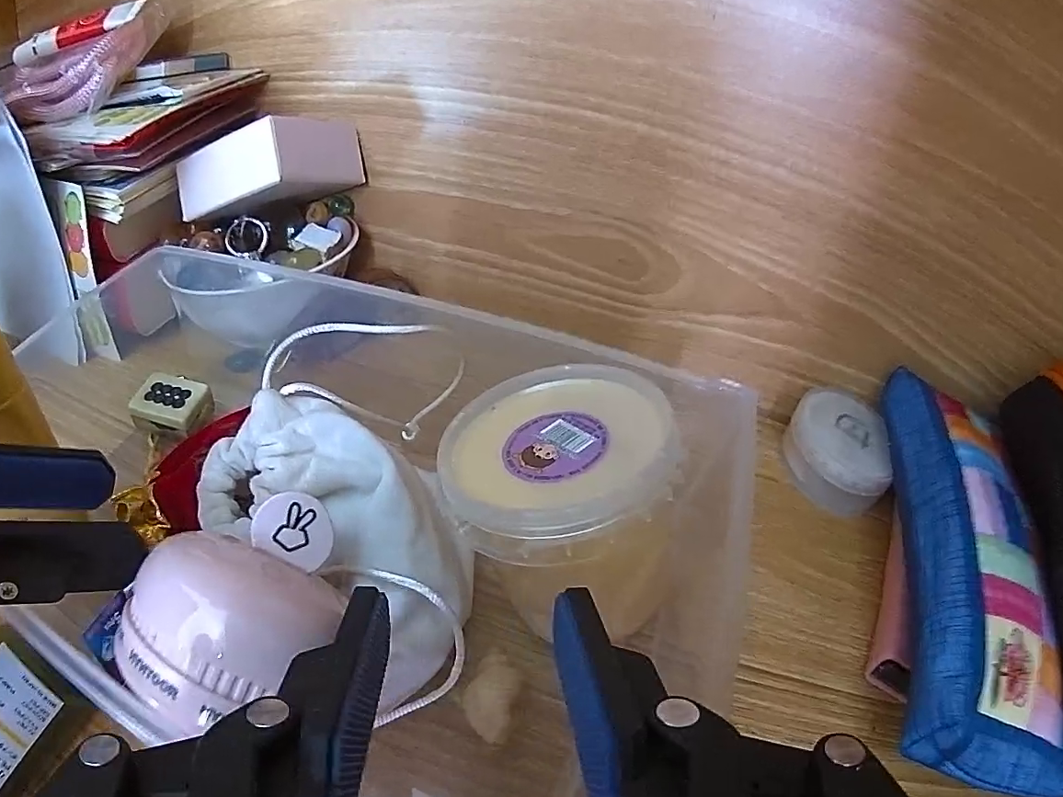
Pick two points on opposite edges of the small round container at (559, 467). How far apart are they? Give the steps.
Actual span ≈ 5.7 cm
Opposite edges: (447, 502), (671, 502)
Apparent span = 671 - 447 = 224 px
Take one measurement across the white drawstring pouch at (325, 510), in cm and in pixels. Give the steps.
Actual span ≈ 10.0 cm
Opposite edges: (245, 422), (462, 662)
Apparent span = √((462 - 245)² + (662 - 422)²) = 324 px
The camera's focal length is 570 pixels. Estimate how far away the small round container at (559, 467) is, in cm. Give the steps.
Depth = focal length × actual span / apparent span = 570 × 5.7 / 224 = 14.5 cm
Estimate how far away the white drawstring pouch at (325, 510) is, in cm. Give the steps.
Depth = focal length × actual span / apparent span = 570 × 10.0 / 324 = 17.6 cm
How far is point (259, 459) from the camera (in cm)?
16.4
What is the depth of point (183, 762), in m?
0.066
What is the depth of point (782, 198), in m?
0.209
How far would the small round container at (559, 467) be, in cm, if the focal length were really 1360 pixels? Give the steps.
Depth = focal length × actual span / apparent span = 1360 × 5.7 / 224 = 34.6 cm
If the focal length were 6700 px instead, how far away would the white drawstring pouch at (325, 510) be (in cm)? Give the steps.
Depth = focal length × actual span / apparent span = 6700 × 10.0 / 324 = 206.8 cm
